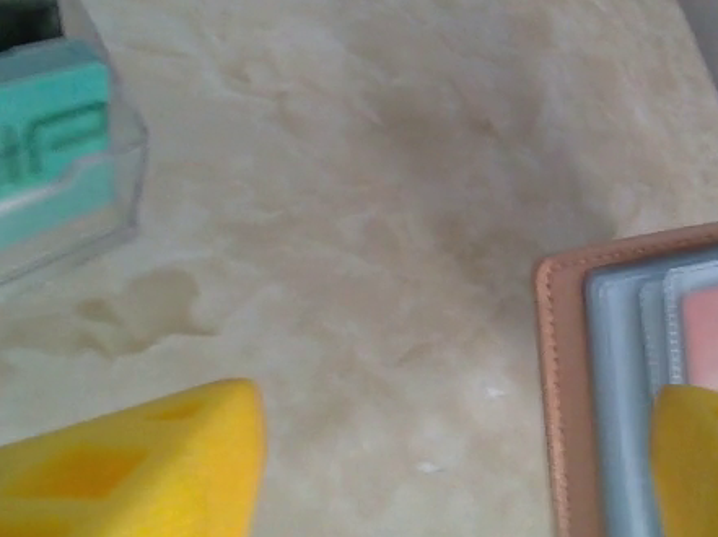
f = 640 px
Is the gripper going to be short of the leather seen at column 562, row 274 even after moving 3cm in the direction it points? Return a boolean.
true
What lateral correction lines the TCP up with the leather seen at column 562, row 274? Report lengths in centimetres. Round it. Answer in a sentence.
The arm's lateral step to align the jaws with the leather seen at column 562, row 274 is 2cm to the right.
